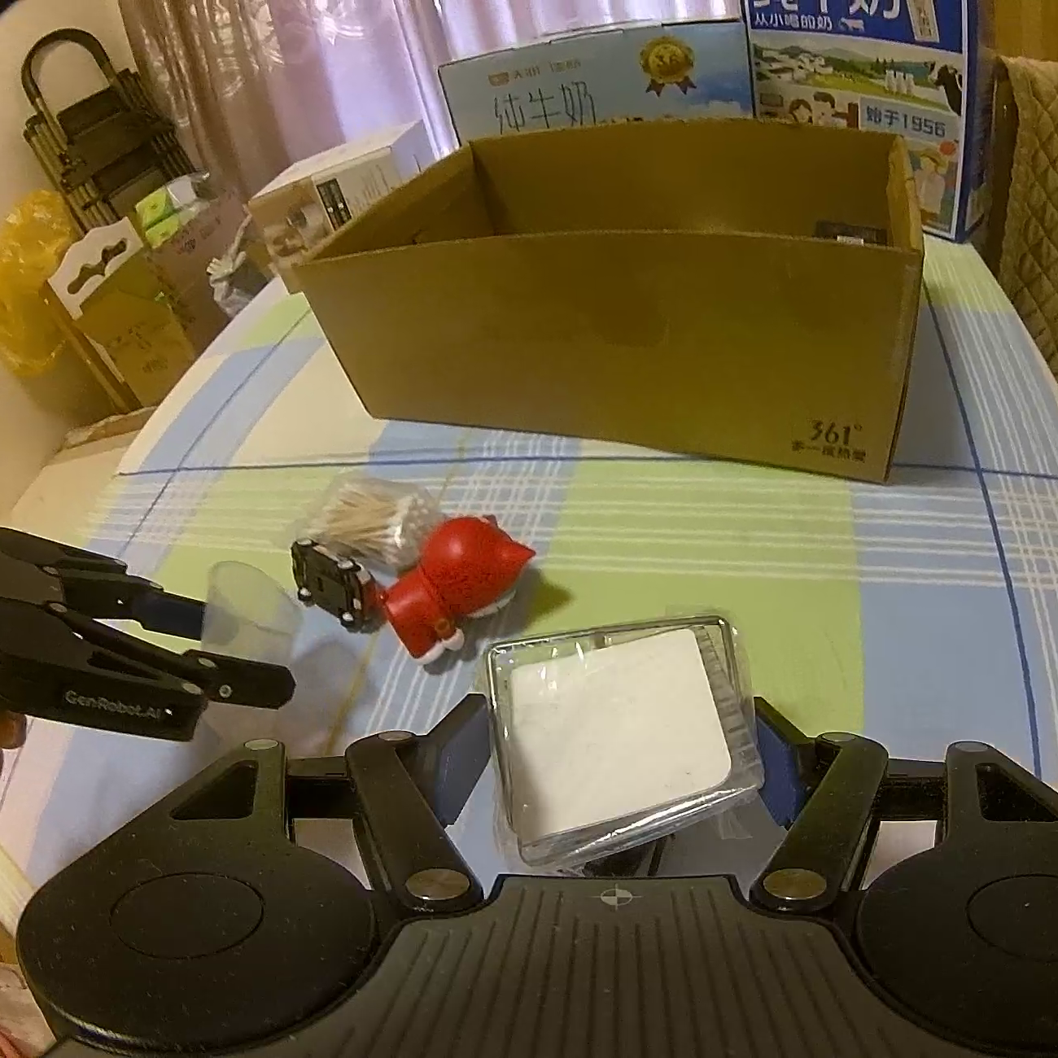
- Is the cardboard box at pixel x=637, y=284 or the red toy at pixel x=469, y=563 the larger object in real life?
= cardboard box
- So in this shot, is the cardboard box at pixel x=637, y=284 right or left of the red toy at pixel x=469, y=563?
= right
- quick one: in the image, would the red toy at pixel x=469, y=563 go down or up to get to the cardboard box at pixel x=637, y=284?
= up
